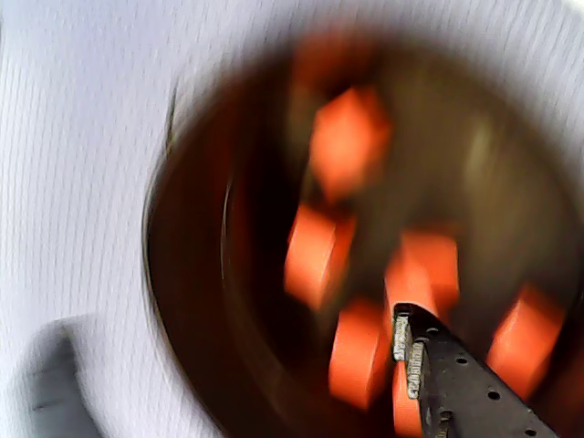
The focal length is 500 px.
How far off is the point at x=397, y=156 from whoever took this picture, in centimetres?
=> ~24.1 centimetres
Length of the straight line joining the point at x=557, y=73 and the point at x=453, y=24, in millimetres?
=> ~57 millimetres
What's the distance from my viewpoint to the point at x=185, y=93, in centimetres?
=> ~26.7 centimetres
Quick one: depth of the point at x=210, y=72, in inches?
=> ~10.3 inches
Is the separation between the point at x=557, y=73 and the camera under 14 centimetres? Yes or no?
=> no
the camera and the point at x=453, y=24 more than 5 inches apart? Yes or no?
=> yes
